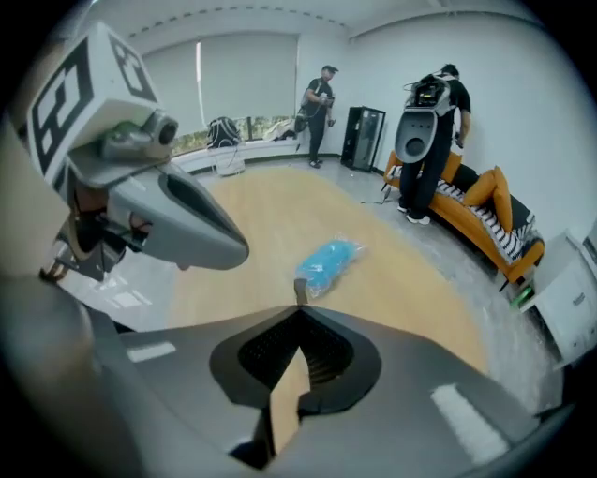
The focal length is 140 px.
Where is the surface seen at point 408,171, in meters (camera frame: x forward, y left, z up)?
(0.993, -0.973, 0.593)

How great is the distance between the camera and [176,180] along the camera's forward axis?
3.46 inches

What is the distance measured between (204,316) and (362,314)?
0.753 feet

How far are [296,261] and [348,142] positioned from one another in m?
2.707

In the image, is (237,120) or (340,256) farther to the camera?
(237,120)

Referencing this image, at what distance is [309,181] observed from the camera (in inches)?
20.63

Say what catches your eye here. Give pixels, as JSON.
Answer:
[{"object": "wrapper", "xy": [301, 291]}]

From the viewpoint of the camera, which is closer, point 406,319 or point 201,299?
point 406,319

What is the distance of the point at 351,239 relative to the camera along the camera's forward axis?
0.292 meters

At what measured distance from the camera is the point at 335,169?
2.207 m

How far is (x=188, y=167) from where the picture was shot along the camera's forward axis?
2062 mm

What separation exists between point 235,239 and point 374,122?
263.9 centimetres

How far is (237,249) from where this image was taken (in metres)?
0.103

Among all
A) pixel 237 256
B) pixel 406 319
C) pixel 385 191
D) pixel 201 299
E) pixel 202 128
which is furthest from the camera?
pixel 202 128

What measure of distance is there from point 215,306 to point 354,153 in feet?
8.553

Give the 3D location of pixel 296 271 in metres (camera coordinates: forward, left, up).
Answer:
(0.232, 0.003, -0.054)

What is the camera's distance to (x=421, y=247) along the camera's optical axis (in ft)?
2.869

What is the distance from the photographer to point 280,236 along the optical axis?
298mm
